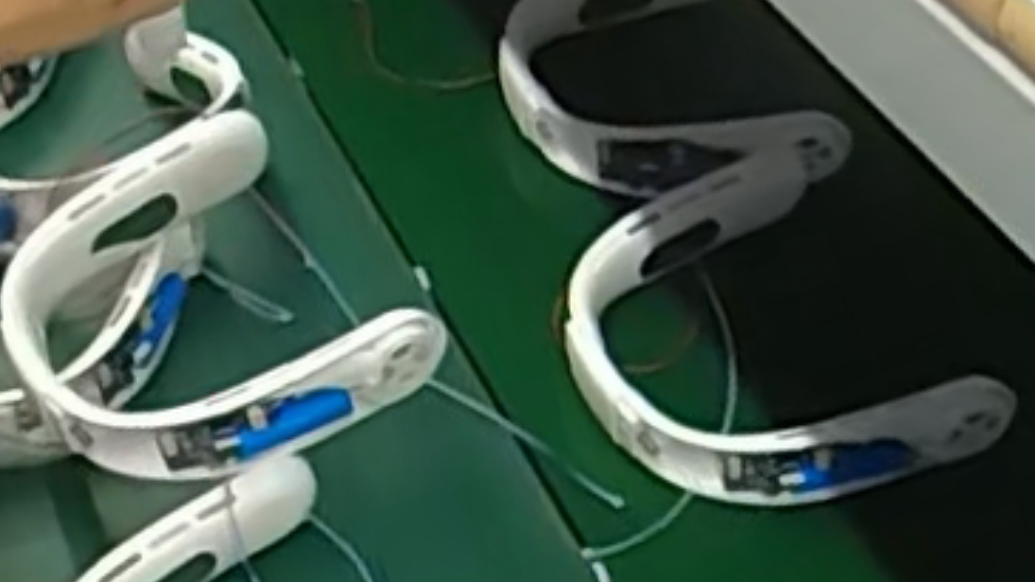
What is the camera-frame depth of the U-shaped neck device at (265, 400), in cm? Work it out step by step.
Opposite edges: (6, 356), (267, 146)
Physical span across the view ≈ 19.5 cm
Apparent span = √((267 - 6)² + (356 - 146)²) = 335 px
Focal length ≈ 1630 px
Distance = focal length × physical span / apparent span = 1630 × 19.5 / 335 = 94.9 cm
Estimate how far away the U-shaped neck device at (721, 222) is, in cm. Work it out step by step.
Opposite edges: (632, 209), (881, 487)
Physical span across the view ≈ 22.4 cm
Apparent span = √((881 - 632)² + (487 - 209)²) = 373 px
Distance = focal length × physical span / apparent span = 1630 × 22.4 / 373 = 97.9 cm
